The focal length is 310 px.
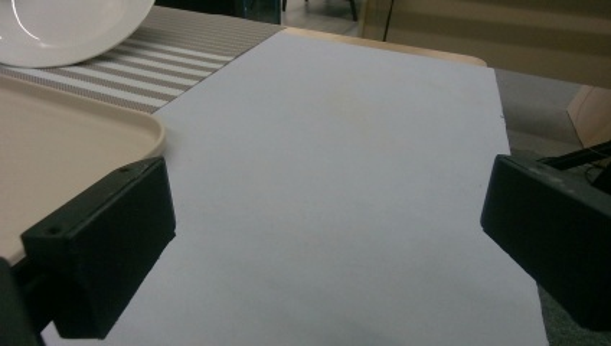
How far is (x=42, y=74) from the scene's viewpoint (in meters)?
0.304

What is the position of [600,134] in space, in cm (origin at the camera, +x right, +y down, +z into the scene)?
(137.5, -17.7, 145.1)

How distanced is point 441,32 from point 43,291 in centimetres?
156.7

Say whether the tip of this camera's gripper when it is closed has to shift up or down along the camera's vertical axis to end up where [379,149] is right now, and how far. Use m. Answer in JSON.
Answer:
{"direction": "up", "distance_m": 0.024}

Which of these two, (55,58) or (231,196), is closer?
(231,196)

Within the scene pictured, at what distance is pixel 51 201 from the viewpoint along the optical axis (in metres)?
0.173

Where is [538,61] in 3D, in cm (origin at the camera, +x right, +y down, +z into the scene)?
(96.1, -45.9, 128.0)

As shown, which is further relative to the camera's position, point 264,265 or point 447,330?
point 264,265

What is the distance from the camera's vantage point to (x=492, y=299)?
5.53 inches

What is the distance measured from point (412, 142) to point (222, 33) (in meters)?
0.314

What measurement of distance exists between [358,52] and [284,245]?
0.302m

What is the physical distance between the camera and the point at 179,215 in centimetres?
17.4

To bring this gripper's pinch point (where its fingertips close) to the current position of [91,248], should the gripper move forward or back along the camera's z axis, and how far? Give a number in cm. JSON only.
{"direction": "back", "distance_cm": 5.6}

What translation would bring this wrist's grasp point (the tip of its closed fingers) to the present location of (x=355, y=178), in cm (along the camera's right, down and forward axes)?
(2.4, -0.3, 9.1)

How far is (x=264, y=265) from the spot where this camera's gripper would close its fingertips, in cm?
6.1

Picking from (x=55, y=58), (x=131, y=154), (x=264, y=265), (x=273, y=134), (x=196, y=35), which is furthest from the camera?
(x=196, y=35)

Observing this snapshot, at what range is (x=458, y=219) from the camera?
0.177 meters

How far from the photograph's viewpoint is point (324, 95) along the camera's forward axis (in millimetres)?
291

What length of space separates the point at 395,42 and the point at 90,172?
57.98 inches

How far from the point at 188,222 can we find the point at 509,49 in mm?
1545

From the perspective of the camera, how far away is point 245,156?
0.217 meters

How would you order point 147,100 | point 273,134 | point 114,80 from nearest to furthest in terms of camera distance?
point 273,134 < point 147,100 < point 114,80

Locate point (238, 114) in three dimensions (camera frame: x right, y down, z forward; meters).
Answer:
(-0.055, -0.048, 0.259)

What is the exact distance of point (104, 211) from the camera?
0.198ft

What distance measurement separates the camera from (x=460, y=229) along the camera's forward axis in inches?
6.76

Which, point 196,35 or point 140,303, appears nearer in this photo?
point 140,303

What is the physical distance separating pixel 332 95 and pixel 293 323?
213mm
